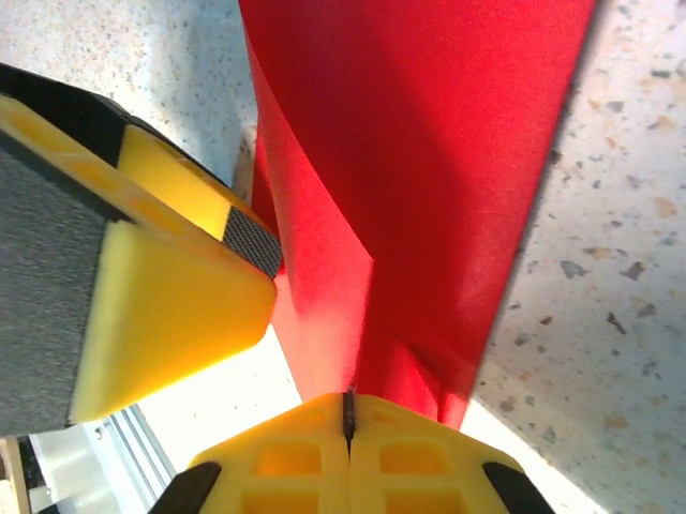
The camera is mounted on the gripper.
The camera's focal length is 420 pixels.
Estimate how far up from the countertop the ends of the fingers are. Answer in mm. The drop is 25 mm.
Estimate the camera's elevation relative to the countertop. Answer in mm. It's 85 mm up.
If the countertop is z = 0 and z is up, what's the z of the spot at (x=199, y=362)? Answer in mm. It's 51 mm up.
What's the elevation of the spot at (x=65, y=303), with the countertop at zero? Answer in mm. It's 71 mm up.
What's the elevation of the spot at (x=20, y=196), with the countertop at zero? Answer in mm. Its height is 74 mm.
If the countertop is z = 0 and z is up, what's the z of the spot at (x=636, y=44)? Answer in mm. Its height is 0 mm.
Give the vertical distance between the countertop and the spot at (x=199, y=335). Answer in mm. It's 51 mm up.
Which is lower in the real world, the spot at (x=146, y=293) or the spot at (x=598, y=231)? It's the spot at (x=598, y=231).
